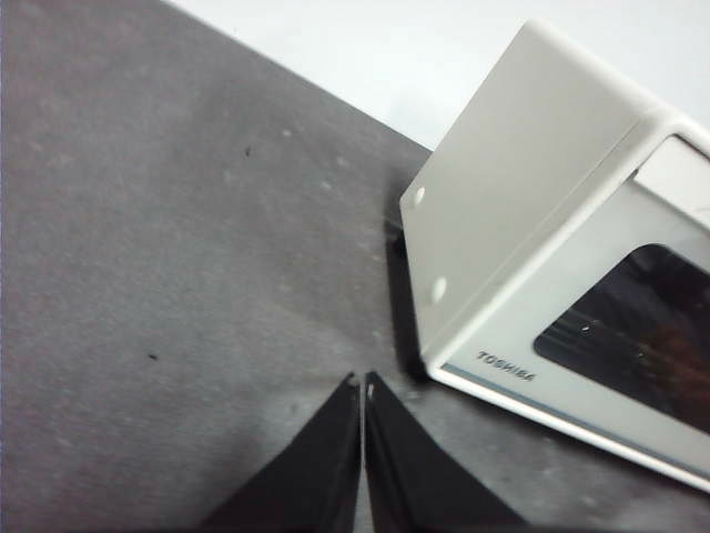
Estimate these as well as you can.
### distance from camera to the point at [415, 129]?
0.726 metres

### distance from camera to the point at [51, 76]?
0.368 metres

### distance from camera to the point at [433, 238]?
0.358 metres

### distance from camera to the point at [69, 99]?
0.359 metres

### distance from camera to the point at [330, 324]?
0.329 metres

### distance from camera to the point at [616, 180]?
0.223 metres

